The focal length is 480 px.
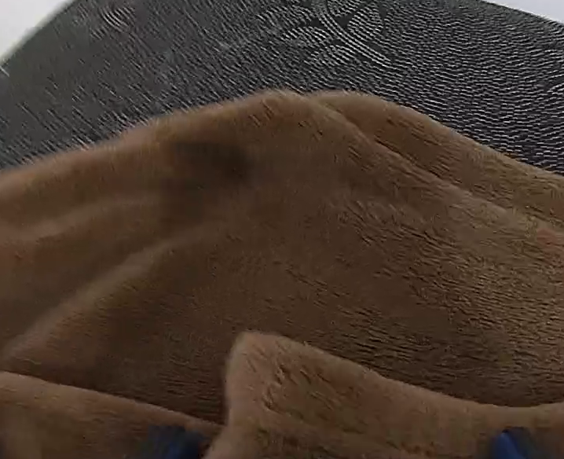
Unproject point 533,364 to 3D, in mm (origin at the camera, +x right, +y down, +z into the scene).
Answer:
(78, 41, 132)

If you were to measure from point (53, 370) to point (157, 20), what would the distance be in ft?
0.82

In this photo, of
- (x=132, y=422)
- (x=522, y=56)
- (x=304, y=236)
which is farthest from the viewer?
(x=522, y=56)

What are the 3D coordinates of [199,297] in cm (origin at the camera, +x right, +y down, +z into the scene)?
(-2.8, 2.2, 16.1)

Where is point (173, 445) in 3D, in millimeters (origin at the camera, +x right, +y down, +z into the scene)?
(-23, 43, 91)

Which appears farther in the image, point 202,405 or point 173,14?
point 173,14

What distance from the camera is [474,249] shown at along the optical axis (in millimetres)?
155

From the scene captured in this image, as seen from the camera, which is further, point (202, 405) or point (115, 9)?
point (115, 9)

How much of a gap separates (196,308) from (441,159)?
104 mm

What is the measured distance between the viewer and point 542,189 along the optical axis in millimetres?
167

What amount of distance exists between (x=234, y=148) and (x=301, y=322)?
7.4 centimetres

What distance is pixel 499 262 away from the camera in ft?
0.50

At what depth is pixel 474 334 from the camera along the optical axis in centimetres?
14.0

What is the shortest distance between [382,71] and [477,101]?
0.05m

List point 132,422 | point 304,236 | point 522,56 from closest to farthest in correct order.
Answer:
point 132,422
point 304,236
point 522,56

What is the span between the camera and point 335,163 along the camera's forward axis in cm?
17.8

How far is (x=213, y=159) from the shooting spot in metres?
0.19

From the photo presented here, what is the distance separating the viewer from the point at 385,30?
10.52 inches

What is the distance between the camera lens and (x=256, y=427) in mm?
102

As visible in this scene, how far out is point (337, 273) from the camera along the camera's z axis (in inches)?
6.30

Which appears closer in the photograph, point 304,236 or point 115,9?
point 304,236

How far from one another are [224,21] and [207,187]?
0.530ft

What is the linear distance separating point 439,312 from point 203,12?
25.9cm
